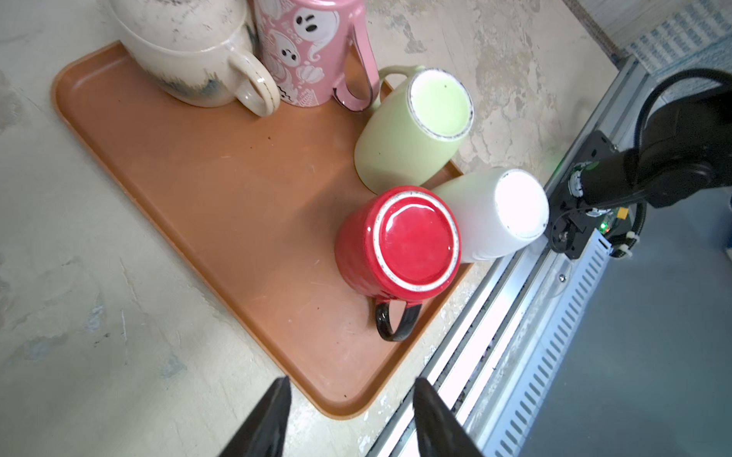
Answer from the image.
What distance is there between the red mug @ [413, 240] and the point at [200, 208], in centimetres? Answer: It's about 18.9 cm.
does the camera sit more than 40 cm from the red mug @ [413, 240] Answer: no
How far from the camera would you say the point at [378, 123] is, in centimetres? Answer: The camera is 22.3 cm from the point at [378, 123].
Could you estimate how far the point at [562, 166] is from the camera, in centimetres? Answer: Close to 38.3 cm.
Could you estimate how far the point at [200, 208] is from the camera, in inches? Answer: It's about 8.9 in away.
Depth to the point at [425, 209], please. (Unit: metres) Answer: That's 0.200 m.
